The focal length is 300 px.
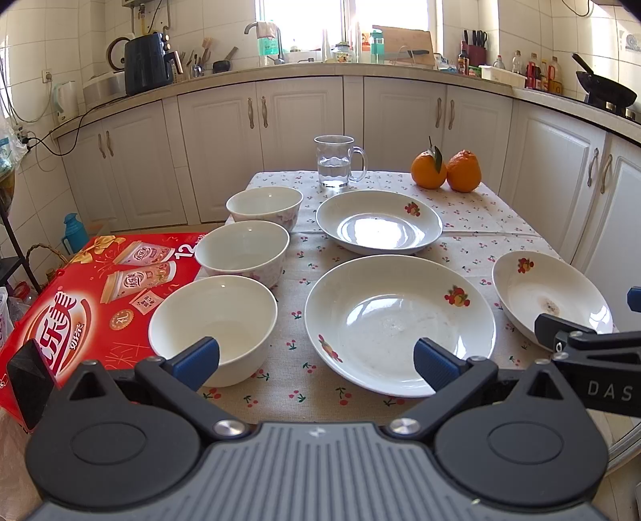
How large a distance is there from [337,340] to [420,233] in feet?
0.79

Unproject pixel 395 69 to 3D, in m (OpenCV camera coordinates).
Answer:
(0.323, -0.826, 1.007)

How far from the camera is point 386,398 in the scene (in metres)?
0.23

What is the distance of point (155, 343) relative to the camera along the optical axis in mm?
213

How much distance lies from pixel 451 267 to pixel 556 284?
6.32 inches

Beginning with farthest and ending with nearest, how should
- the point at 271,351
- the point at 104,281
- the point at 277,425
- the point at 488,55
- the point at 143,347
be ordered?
the point at 488,55, the point at 104,281, the point at 143,347, the point at 271,351, the point at 277,425

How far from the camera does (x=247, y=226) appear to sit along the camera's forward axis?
1.218ft

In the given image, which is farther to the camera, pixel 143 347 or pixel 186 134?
pixel 186 134

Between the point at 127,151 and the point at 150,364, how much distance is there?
5.215ft

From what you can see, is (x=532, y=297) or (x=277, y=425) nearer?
(x=277, y=425)

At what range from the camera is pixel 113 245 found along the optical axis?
496 mm

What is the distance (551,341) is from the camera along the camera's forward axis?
0.12 meters

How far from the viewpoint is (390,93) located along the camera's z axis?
3.620 ft

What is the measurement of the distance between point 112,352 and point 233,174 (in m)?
1.19

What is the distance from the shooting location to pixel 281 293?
1.112 feet

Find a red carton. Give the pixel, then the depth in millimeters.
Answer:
[80, 297], 377 millimeters

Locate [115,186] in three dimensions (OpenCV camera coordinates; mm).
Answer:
(-1112, -457, 1328)

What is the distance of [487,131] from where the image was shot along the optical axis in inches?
45.80
